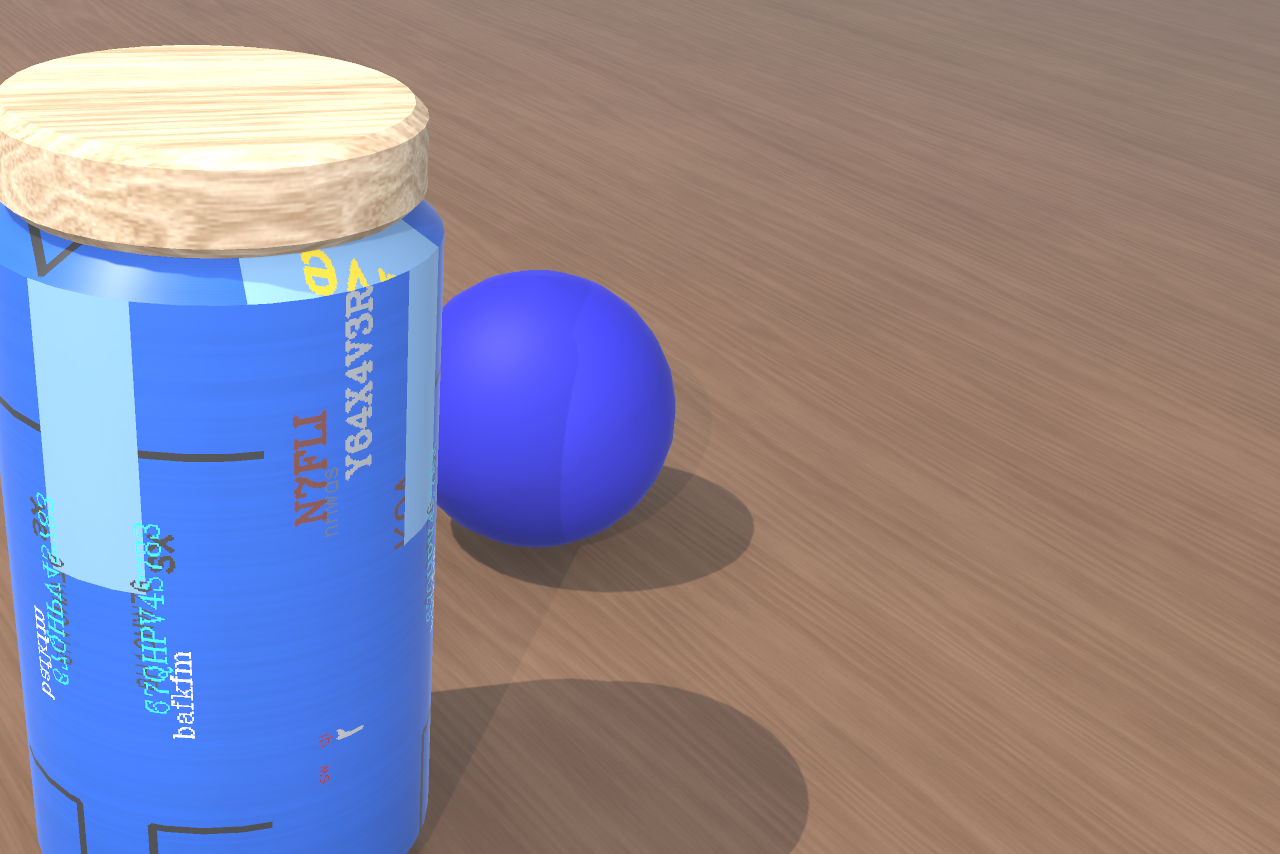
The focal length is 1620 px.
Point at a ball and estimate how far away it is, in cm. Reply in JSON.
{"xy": [548, 408], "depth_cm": 35.9}
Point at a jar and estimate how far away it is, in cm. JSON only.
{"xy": [220, 448], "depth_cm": 22.8}
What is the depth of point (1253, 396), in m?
0.521
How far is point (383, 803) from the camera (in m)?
0.274
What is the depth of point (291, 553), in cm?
23.9
